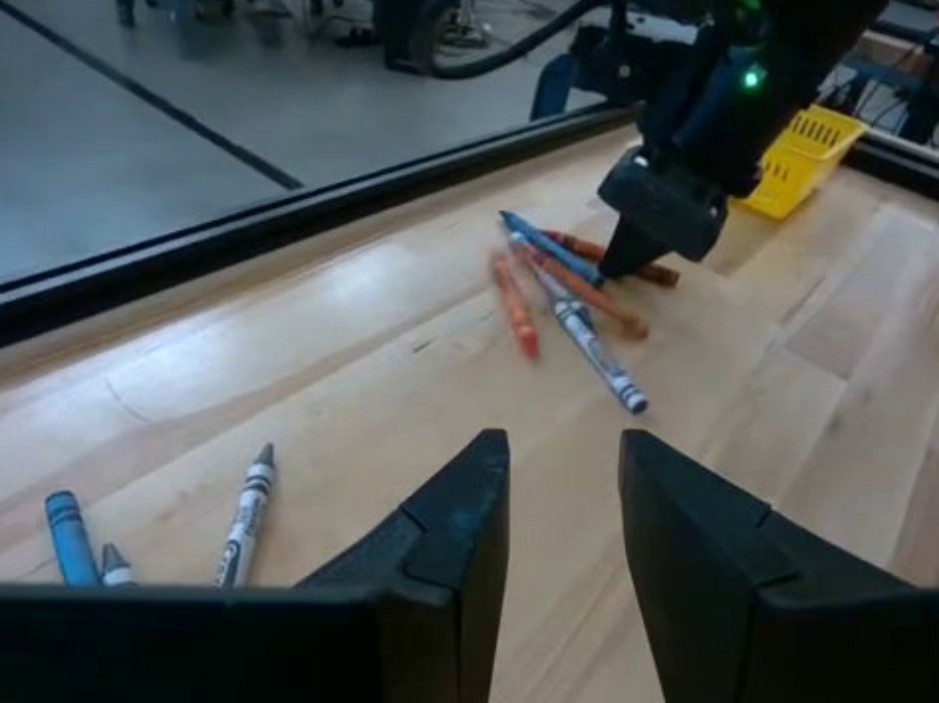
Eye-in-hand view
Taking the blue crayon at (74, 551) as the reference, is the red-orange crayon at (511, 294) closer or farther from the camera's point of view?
farther
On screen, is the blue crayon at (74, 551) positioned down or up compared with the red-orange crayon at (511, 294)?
down
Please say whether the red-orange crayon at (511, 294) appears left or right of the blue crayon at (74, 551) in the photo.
right
